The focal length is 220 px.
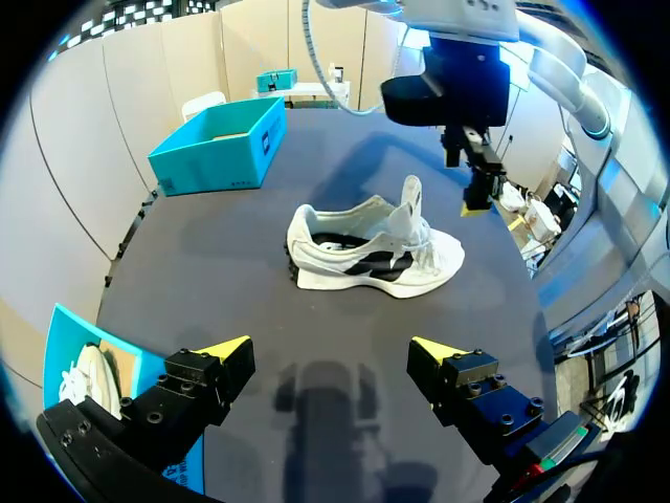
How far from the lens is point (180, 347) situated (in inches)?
10.44

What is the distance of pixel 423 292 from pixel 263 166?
0.450 metres

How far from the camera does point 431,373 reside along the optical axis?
0.076 m

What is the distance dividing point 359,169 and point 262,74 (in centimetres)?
161.4

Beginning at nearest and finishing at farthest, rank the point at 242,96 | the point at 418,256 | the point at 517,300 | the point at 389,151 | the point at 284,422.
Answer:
1. the point at 284,422
2. the point at 418,256
3. the point at 517,300
4. the point at 389,151
5. the point at 242,96

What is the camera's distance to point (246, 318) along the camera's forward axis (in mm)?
306

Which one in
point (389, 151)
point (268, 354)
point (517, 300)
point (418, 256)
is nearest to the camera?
point (268, 354)

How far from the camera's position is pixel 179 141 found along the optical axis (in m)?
0.481

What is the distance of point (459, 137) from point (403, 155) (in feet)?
1.656

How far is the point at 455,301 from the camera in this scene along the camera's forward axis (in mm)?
332

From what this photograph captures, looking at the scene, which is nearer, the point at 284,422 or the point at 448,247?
the point at 284,422

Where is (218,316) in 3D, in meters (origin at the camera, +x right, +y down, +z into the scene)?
(-0.178, 0.093, 0.302)

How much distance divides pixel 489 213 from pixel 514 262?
0.160 meters

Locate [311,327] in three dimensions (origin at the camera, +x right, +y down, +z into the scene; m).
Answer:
(-0.030, 0.100, 0.304)

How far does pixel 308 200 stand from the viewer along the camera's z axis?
18.17 inches

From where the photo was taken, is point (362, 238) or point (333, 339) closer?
point (333, 339)

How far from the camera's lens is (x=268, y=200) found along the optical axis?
460 millimetres

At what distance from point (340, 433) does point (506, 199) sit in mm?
2503

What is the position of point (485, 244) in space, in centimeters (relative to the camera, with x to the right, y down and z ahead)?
(34.1, -2.8, 41.1)

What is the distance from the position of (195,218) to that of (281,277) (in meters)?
0.269

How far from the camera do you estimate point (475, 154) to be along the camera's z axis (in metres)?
0.136

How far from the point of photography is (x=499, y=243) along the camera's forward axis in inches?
16.41

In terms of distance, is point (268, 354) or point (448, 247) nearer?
point (268, 354)
